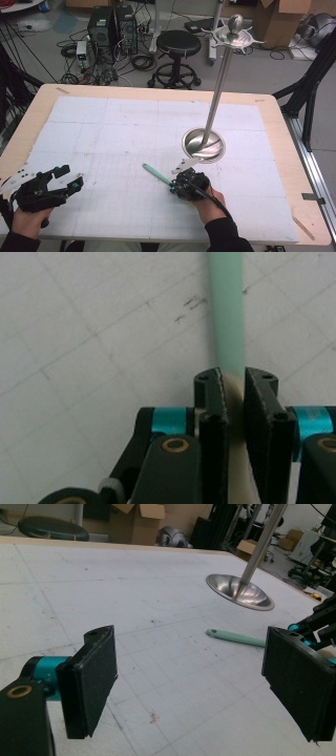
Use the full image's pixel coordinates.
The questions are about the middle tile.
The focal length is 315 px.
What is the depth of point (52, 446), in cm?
11.0
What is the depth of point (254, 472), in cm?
8.3
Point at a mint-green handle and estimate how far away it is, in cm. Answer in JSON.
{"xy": [227, 291], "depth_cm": 12.9}
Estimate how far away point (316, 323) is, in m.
0.125
